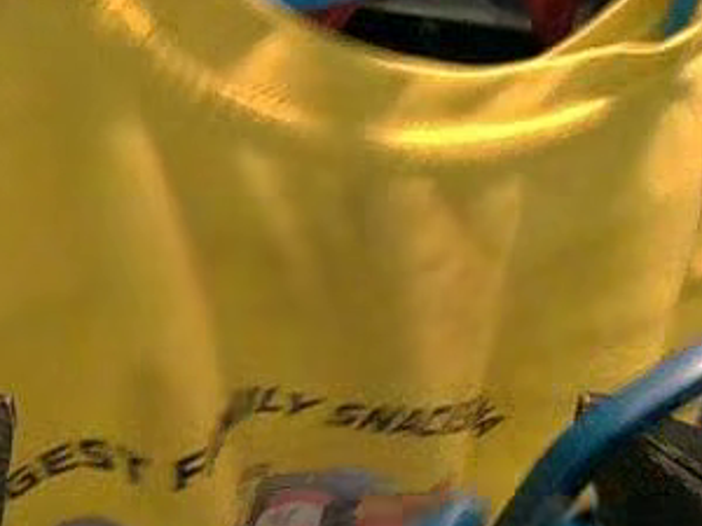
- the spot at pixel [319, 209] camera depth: 8 in
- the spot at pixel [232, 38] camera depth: 7 in
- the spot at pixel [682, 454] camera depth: 4 in
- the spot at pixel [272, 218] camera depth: 8 in
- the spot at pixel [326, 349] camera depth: 9 in
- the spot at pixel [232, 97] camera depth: 7 in
